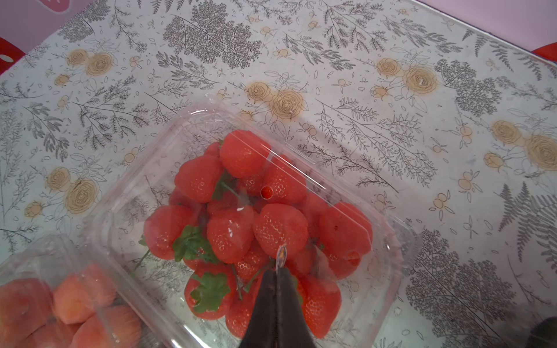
<question>How far away from the viewer does point (416, 86) sit?</question>
<answer>9.8in</answer>
<question>Which one's nearer, point (270, 85) or point (361, 268)?</question>
<answer>Point (361, 268)</answer>
<question>depth check: point (356, 13) beyond point (324, 279)?</question>
<answer>Yep</answer>
<question>Give me the range from the camera to point (126, 306).</question>
<answer>6.8in</answer>
<question>What's the depth to point (65, 237)?</question>
<answer>8.4in</answer>
